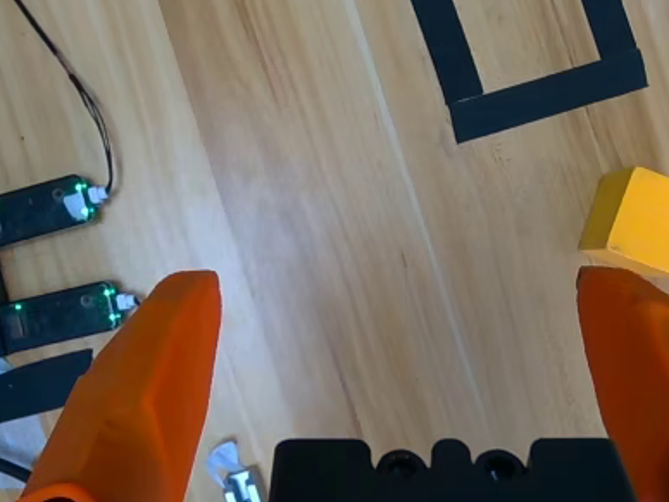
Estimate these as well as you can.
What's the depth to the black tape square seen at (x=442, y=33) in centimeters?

33.4 centimetres.

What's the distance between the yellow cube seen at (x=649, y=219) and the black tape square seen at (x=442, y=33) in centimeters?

13.4 centimetres.

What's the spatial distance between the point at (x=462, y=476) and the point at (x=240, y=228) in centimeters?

26.6 centimetres.

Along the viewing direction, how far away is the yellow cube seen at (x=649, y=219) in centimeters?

29.3 centimetres.

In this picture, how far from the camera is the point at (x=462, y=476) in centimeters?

7.8 centimetres.

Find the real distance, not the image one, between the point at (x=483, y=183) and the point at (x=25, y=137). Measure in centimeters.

22.5 centimetres.

